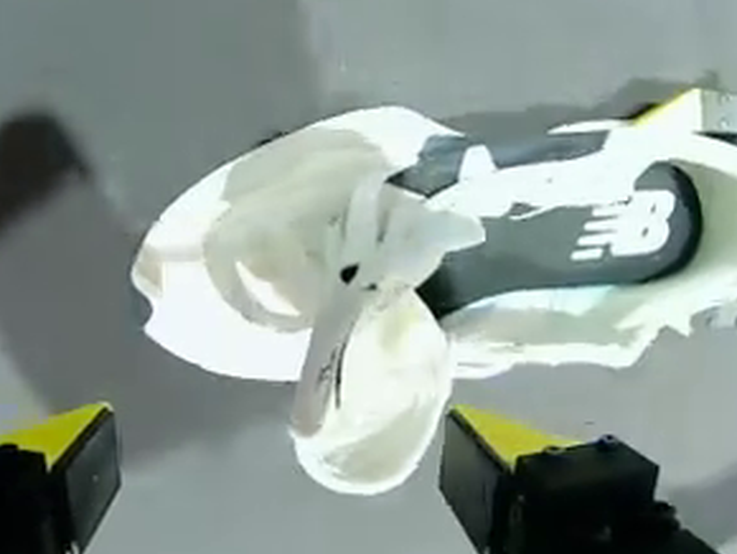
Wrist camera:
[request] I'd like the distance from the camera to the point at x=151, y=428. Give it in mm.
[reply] 273 mm
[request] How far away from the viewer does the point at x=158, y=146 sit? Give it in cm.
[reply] 23.6 cm
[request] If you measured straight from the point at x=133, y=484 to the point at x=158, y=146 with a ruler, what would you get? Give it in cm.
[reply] 19.6 cm
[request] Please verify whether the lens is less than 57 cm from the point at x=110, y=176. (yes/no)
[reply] yes
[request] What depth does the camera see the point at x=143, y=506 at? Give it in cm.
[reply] 28.5 cm
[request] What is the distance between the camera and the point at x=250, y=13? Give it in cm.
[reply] 22.6 cm
